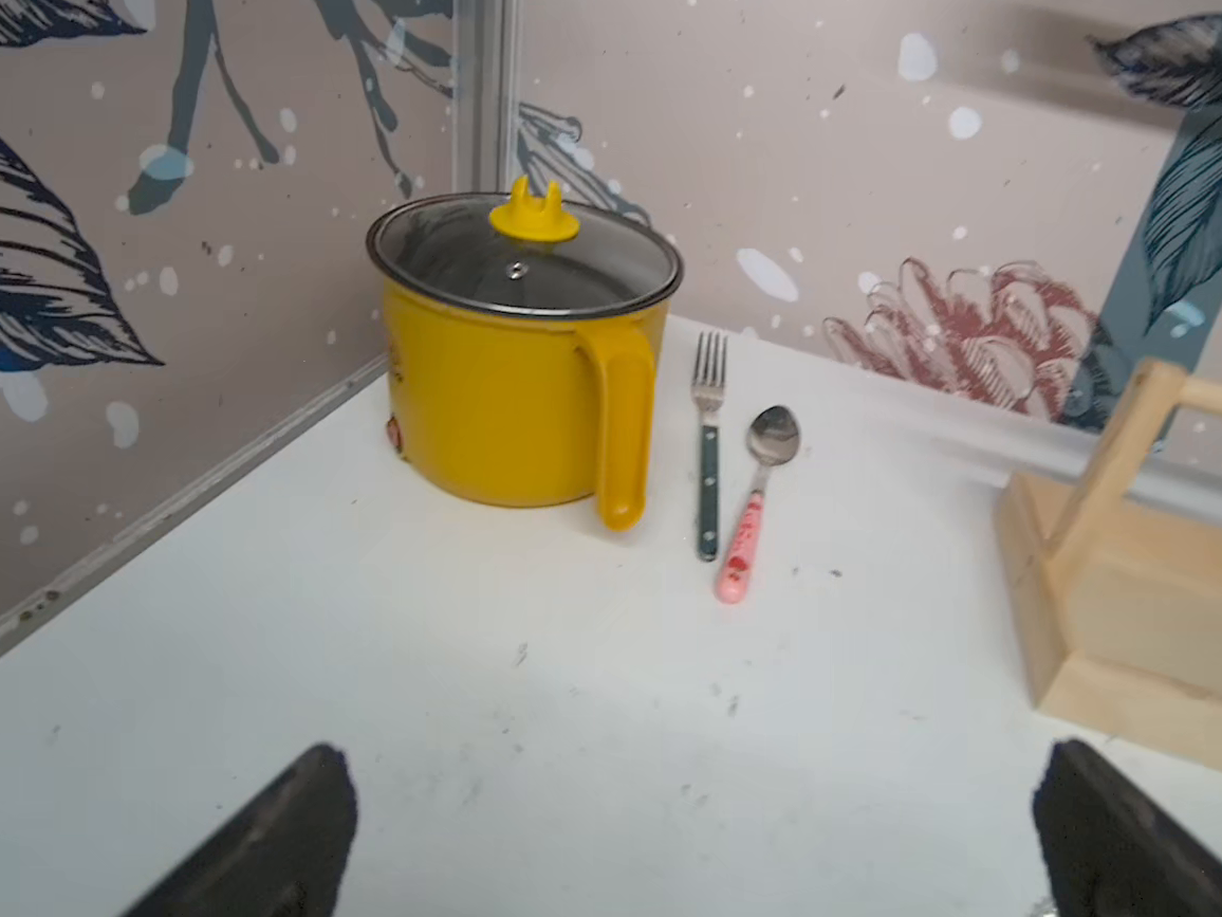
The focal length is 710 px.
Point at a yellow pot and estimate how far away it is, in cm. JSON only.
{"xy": [523, 309], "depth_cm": 33.2}
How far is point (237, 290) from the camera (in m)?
0.441
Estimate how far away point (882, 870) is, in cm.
27.1
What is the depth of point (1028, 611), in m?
0.386
